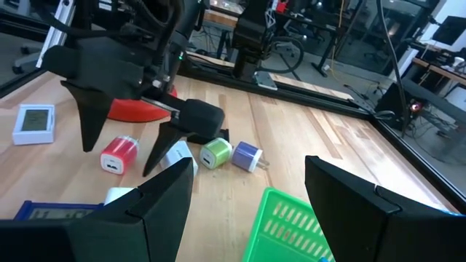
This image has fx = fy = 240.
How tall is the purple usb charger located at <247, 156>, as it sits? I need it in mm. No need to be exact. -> 31
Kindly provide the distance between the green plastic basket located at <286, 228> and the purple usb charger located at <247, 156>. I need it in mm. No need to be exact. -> 109
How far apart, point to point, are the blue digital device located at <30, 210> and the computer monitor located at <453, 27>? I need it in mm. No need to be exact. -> 4670
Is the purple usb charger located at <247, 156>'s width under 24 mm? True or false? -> false
